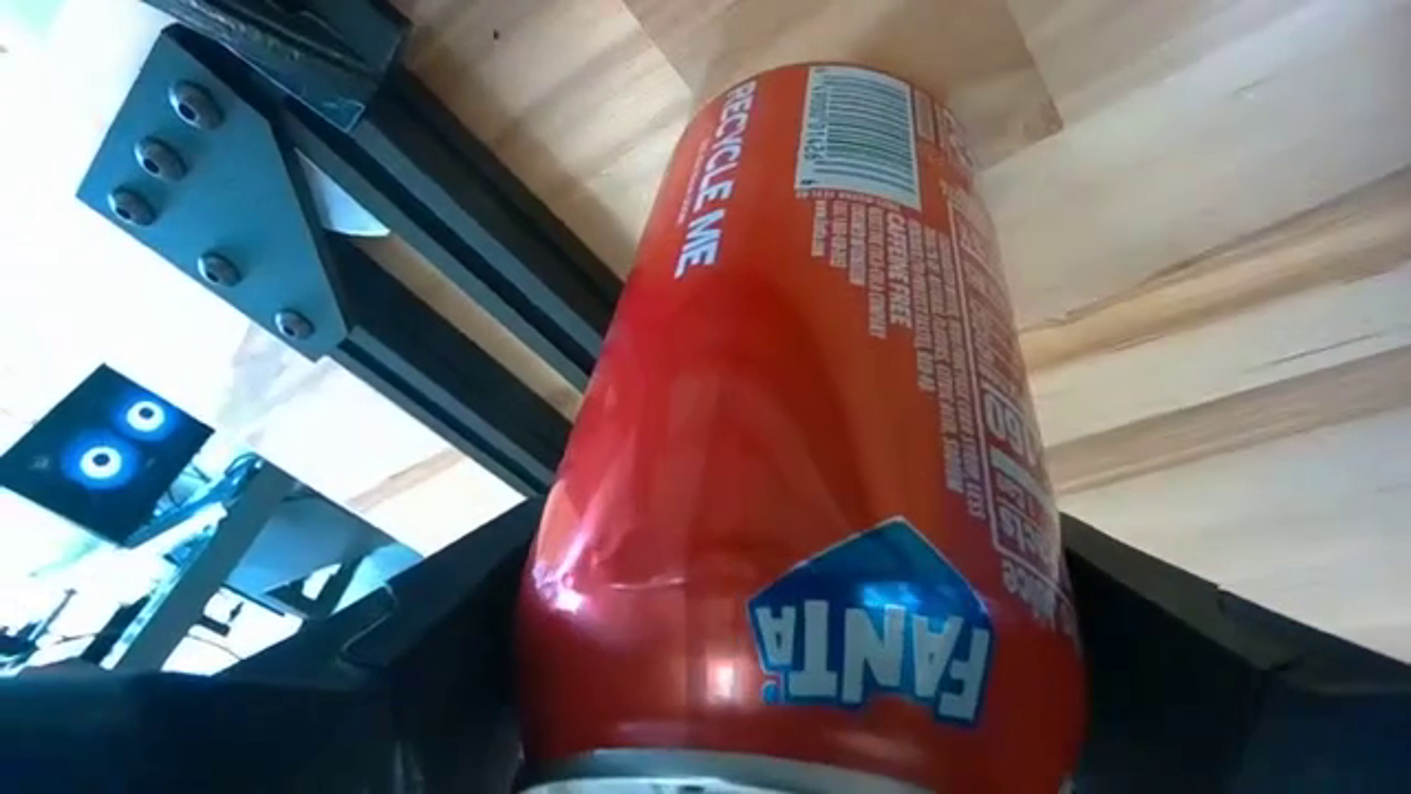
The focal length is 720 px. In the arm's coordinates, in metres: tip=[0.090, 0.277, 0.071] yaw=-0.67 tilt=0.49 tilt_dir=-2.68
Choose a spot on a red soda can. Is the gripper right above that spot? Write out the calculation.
Red soda can: pixel (816, 420)
Going straight down, the gripper lands at: (831, 253)
Offset right in the picture: about 0.004 m
Offset up in the picture: about 0.040 m (measured parallel to the ground, though from here the point appears below the landing spot)
Picture right, in the arm's axes = (cos(yaw), sin(yaw)) = (cos(-0.67), sin(-0.67)) = (0.784, -0.621)
Picture up, in the arm's axes = (-sin(yaw), cos(yaw)) = (0.621, 0.784)
Move = offset right * picture right + offset up * picture up = 0.004 * (0.784, -0.621) + 0.040 * (0.621, 0.784) = (0.028, 0.029) m
Target = tip + move = (0.090, 0.277) + (0.028, 0.029) = (0.118, 0.306) m
Distance to move = sqrt(0.028^2 + 0.029^2) = 0.040 m
Lined up (within 0.02 m)? 0.040 >= 0.02, so no
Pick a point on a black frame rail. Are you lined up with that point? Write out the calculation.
Black frame rail: pixel (490, 270)
Going straight down, the gripper lands at: (831, 253)
Offset right in the picture: about -0.076 m
Offset up in the picture: about -0.004 m
Picture right, in the arm's axes = (cos(yaw), sin(yaw)) = (cos(-0.67), sin(-0.67)) = (0.784, -0.621)
Picture up, in the arm's axes = (-sin(yaw), cos(yaw)) = (0.621, 0.784)
Move = offset right * picture right + offset up * picture up = -0.076 * (0.784, -0.621) + (-0.004) * (0.621, 0.784) = (-0.062, 0.044) m
Target = tip + move = (0.090, 0.277) + (-0.062, 0.044) = (0.028, 0.321) m
Distance to move = sqrt((-0.062)^2 + 0.044^2) = 0.076 m
Lined up (within 0.02 m)? 0.076 >= 0.02, so no
